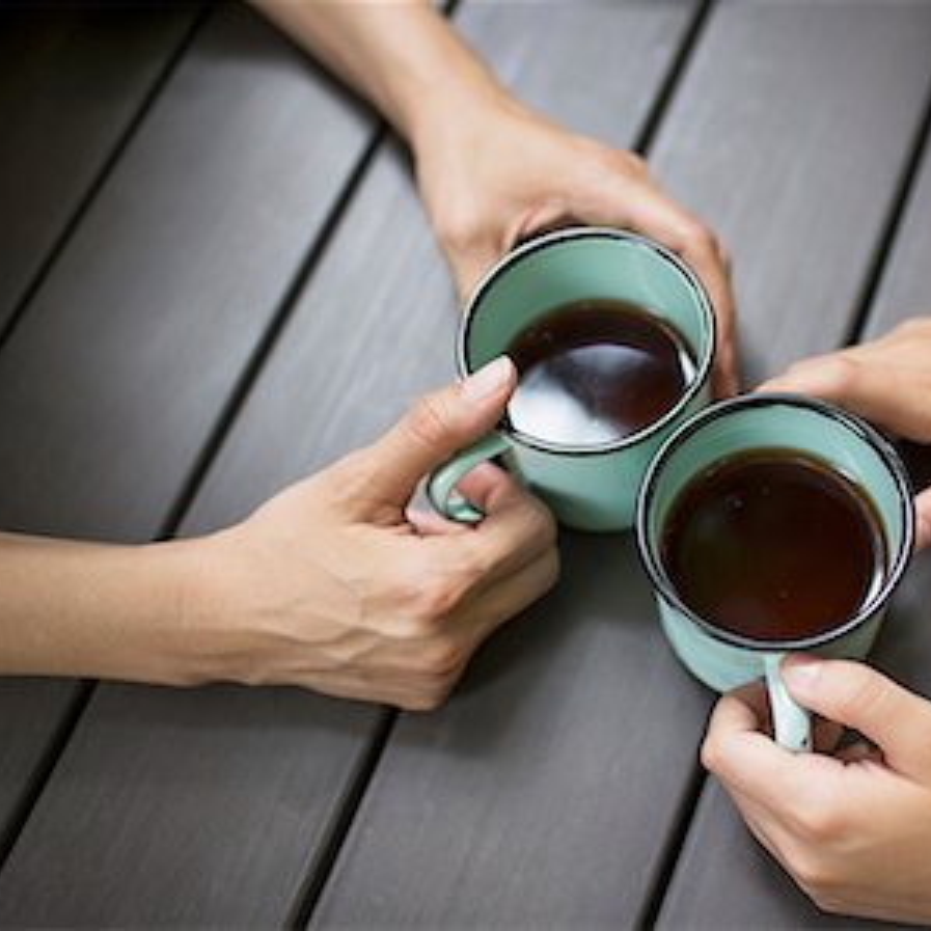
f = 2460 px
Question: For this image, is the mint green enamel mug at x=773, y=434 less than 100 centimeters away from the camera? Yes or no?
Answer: Yes

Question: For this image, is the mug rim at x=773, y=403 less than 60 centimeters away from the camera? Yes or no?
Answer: No

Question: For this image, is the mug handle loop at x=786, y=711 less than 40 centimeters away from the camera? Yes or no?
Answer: No

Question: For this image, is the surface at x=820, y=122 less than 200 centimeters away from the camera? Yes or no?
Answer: Yes

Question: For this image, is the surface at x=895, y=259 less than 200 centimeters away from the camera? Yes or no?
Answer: Yes

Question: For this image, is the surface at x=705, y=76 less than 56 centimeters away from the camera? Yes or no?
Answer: No

